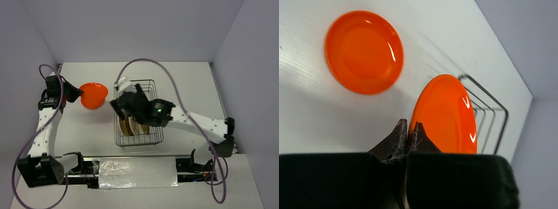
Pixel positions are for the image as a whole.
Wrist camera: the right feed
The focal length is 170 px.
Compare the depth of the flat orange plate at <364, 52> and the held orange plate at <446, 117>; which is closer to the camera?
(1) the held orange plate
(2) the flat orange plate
(1) the held orange plate

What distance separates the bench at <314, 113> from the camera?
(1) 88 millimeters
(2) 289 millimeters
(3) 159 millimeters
(2) 289 millimeters

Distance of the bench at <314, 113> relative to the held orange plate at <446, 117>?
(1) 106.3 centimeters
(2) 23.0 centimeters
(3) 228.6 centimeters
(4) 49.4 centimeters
(2) 23.0 centimeters

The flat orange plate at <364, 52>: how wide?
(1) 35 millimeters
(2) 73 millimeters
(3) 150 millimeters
(3) 150 millimeters

